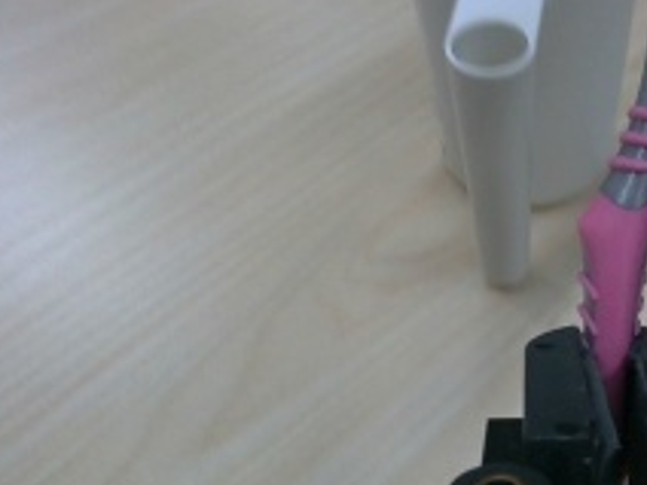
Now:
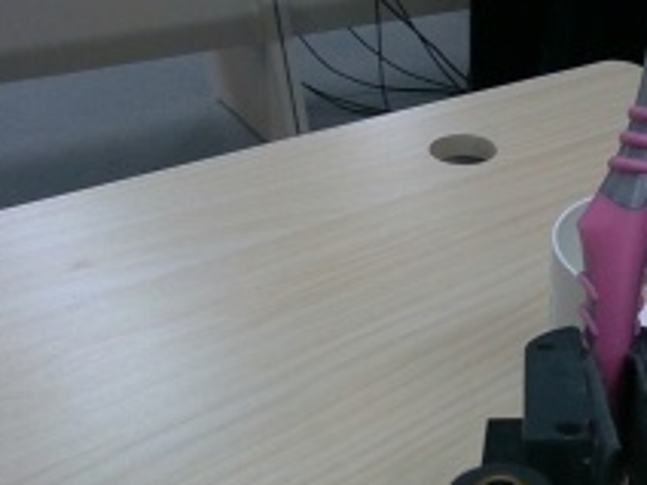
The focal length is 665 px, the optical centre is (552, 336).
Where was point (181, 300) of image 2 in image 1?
[20, 91]
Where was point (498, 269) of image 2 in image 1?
[378, 9]
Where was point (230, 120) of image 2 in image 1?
out of view
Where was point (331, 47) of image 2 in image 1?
out of view
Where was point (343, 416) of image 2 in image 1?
[232, 185]
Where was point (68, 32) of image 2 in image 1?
out of view
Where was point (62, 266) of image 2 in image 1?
out of view
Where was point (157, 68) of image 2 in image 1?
out of view
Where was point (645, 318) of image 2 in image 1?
out of view
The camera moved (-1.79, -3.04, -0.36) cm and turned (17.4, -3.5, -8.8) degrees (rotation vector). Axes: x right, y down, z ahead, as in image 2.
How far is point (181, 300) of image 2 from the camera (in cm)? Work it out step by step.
Same point in image 1: (20, 91)
Lens distortion: too large to triangulate
Depth ≈ 33.8 cm
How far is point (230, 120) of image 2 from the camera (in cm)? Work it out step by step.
Same point in image 1: out of view, so can't triangulate
Depth ≈ 186.1 cm
